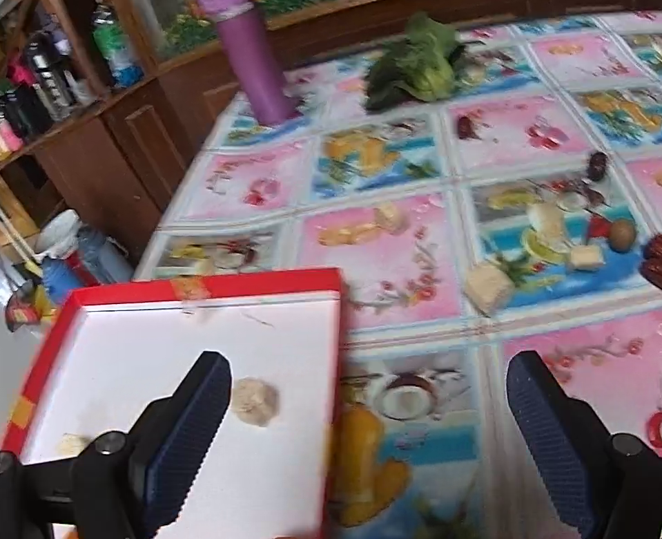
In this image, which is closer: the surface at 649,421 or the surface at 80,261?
surface at 649,421
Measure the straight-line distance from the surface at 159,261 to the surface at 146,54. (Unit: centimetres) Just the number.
123.1
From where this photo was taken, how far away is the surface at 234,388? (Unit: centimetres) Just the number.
24.2
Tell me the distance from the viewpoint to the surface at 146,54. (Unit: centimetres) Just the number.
124.7
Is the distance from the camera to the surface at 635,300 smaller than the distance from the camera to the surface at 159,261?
Yes
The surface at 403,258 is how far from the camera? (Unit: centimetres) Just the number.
30.6
